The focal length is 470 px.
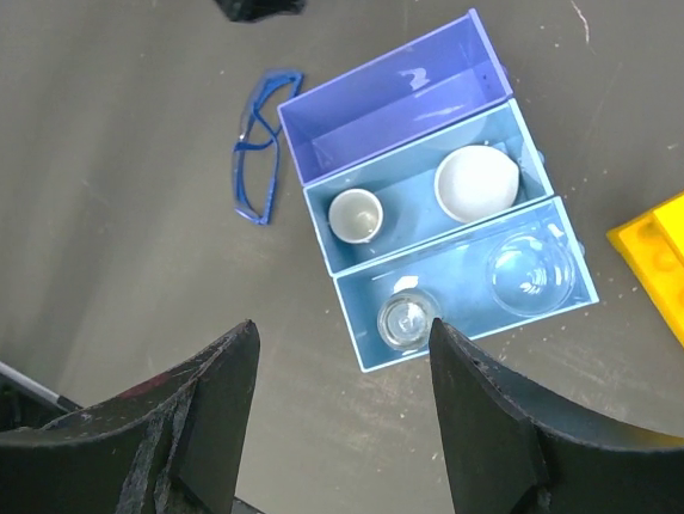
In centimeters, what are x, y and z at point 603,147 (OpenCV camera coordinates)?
(21.4, -8.9, 37.6)

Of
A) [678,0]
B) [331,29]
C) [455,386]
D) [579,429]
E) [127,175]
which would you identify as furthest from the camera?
[127,175]

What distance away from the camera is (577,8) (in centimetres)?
39.5

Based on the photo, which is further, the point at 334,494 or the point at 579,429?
the point at 334,494

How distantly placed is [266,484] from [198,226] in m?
0.254

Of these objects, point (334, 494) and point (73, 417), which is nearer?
point (73, 417)

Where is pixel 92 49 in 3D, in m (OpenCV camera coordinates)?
(-0.284, -0.236, 0.542)

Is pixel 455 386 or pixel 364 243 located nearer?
pixel 455 386

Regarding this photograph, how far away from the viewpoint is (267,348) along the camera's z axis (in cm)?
43.6

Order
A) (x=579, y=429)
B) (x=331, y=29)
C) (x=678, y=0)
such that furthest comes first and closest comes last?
1. (x=331, y=29)
2. (x=678, y=0)
3. (x=579, y=429)

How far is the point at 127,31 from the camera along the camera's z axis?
53.0cm

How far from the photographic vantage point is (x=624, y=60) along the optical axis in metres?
0.379

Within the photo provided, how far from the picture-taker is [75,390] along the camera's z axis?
0.491 metres

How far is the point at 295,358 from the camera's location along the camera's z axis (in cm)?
42.7

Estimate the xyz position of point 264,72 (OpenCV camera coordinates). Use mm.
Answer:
(-78, -185, 474)

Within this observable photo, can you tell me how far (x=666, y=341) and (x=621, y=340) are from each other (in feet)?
0.104

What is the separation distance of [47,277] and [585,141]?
55.7 cm

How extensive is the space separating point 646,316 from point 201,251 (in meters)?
0.397

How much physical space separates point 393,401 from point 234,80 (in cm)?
35.0

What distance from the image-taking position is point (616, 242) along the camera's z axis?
358 mm

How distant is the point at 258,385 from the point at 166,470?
14.71 inches

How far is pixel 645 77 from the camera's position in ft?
1.224

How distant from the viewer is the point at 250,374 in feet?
0.442
